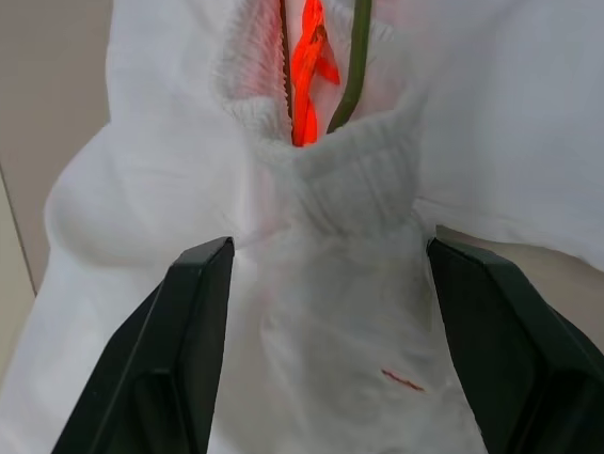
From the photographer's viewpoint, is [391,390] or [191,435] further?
[391,390]

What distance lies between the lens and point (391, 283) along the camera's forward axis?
97 mm

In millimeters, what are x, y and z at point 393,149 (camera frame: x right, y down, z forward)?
(18, -16, 85)

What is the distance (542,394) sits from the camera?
0.064m

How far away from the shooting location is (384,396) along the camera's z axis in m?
0.101

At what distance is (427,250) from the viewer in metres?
0.098

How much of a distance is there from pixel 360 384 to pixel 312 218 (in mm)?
43

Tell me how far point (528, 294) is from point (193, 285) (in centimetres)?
5.7

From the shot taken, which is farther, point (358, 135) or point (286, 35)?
point (286, 35)

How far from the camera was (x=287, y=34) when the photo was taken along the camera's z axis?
0.123m

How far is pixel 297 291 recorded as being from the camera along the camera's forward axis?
0.327ft

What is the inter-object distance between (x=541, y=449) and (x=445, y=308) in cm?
2.9

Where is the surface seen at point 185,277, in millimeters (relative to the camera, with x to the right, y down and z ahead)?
(-21, 9, 75)

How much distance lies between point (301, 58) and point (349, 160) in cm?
5.0

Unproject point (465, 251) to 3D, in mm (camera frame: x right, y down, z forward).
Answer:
(33, 5, 85)

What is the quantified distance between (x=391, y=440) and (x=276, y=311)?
0.041 metres

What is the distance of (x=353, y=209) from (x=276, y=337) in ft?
0.127

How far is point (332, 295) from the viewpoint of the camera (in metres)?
0.098

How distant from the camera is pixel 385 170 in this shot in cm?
8.6

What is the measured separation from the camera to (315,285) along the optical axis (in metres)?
0.098
